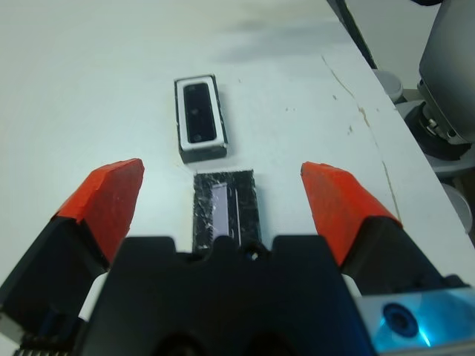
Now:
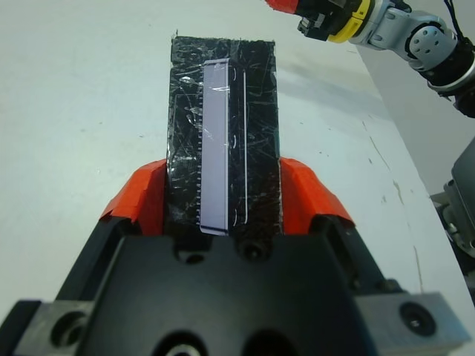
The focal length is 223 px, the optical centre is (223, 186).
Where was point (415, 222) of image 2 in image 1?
[383, 139]
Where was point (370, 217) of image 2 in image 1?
[340, 152]
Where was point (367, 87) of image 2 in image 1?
[321, 12]
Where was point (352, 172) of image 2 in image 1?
[319, 115]
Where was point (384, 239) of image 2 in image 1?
[354, 167]
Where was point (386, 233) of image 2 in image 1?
[356, 161]
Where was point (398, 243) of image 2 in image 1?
[368, 165]
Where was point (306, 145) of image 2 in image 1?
[273, 107]
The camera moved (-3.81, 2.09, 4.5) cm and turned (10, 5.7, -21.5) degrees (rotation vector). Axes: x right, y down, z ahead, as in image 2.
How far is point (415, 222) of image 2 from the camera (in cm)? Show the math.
Match in image 1: (383, 139)
Lens distortion: small
Corrected for the turn = (383, 139) rotated by (-10, -5.7, 21.5) degrees = (351, 233)
Disparity in x = 351 - 415 = -64 px
Pixels from centre = 351 - 223 = 128 px
Depth = (focal length * move right - pixels from centre * move ahead) / disparity = (223 * (-3.81) - 128 * 4.5) / (-64) = (-849.63 - 576) / (-64) = -1425.63 / (-64) = 22.3 cm
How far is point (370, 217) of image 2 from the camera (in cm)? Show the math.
Match in image 1: (340, 152)
Lens distortion: small
Corrected for the turn = (340, 152) rotated by (-10, -5.7, 21.5) degrees = (311, 230)
Disparity in x = 311 - 370 = -59 px
Pixels from centre = 311 - 223 = 88 px
Depth = (focal length * move right - pixels from centre * move ahead) / disparity = (223 * (-3.81) - 88 * 4.5) / (-59) = (-849.63 - 396) / (-59) = -1245.63 / (-59) = 21.1 cm
